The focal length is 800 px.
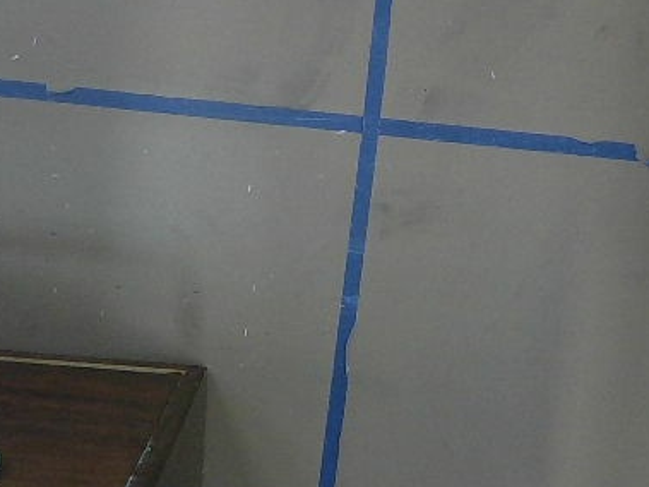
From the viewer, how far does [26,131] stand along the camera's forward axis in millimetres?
455

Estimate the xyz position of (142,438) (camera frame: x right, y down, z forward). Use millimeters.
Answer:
(-85, 91, 371)

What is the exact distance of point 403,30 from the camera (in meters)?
0.449

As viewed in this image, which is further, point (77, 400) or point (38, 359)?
point (38, 359)

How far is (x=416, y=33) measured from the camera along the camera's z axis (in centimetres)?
45.0

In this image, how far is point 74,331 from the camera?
0.475 metres

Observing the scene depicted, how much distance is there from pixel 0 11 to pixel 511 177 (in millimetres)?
308

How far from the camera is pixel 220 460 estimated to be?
488 mm

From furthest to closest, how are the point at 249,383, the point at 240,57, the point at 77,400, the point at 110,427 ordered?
the point at 249,383
the point at 240,57
the point at 77,400
the point at 110,427

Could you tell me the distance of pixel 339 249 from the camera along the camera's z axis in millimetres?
469

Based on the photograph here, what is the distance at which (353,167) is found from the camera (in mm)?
461

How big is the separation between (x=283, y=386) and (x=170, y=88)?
7.44 inches

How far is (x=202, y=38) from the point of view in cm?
44.9

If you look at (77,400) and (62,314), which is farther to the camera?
(62,314)

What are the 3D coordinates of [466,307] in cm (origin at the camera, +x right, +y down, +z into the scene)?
(8.4, 3.8, 47.5)

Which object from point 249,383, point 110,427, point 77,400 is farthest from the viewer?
point 249,383

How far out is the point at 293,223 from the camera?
0.466 meters

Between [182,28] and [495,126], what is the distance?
0.615 feet

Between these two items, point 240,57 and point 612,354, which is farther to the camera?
point 612,354

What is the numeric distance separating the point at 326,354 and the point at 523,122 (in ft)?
0.581

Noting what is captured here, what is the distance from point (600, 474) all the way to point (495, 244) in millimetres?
157

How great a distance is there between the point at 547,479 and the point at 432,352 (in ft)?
0.350

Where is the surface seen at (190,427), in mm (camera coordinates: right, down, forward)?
(-79, 109, 468)
